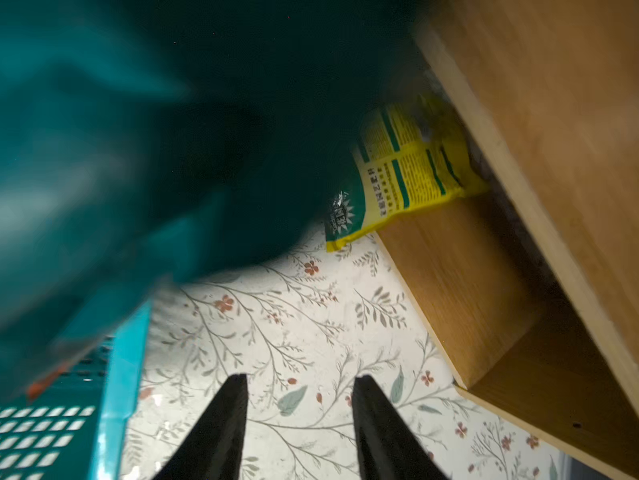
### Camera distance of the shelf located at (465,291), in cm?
29.6 cm

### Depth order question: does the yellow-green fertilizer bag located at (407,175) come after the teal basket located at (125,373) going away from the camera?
Yes

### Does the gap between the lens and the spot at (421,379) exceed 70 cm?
No

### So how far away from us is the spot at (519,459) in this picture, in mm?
316 mm

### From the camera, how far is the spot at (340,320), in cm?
27.7 cm

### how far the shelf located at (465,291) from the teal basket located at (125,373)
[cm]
30.3 cm

